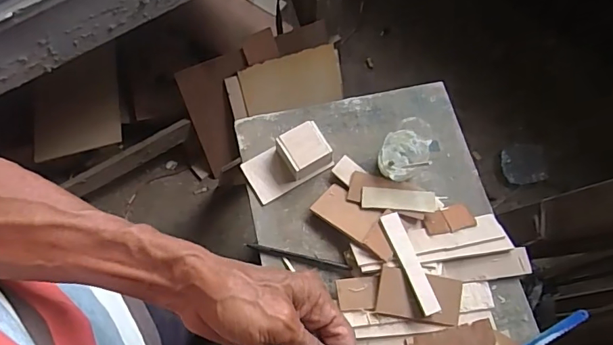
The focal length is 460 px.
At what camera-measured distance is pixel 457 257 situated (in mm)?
643

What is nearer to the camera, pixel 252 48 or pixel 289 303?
pixel 289 303

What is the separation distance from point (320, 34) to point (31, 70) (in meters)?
0.685

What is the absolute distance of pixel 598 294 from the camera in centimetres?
100.3

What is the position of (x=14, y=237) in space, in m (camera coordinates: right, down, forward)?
(-0.189, 0.042, 0.291)

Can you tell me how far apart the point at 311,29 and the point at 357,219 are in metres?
0.667

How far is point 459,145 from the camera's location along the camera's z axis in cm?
73.3

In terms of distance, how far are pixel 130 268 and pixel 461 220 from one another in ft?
1.647

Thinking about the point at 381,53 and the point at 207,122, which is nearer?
the point at 207,122

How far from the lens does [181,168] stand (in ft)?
4.302

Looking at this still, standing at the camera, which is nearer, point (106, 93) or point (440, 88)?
point (440, 88)

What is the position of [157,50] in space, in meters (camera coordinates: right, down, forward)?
(-0.430, -0.353, 1.322)

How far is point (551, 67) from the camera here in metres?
1.366

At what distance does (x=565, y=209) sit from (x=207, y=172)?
870 millimetres

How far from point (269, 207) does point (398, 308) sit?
8.93 inches

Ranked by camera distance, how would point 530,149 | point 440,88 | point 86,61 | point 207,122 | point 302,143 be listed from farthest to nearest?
point 530,149
point 207,122
point 86,61
point 440,88
point 302,143

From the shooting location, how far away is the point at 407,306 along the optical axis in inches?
24.08

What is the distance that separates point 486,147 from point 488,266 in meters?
0.797

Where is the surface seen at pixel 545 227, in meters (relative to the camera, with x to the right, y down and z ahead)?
(0.455, 0.106, 0.905)

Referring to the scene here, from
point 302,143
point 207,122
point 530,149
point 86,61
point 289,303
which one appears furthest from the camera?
point 530,149

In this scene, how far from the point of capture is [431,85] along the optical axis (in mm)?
774

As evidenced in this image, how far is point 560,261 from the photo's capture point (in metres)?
1.130

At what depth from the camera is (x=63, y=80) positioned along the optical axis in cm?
104.6
